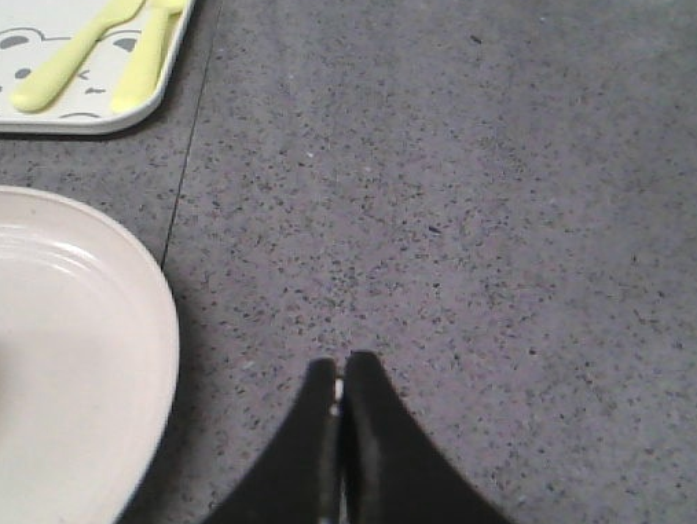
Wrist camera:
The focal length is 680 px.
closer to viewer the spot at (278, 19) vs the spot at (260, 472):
The spot at (260, 472).
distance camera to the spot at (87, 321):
0.277 m.
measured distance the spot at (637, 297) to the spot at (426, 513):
0.252 m.
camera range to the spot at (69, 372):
0.264 m.
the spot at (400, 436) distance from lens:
0.087 m.
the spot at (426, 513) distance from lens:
0.071 m.
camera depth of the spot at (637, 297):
0.295 m.
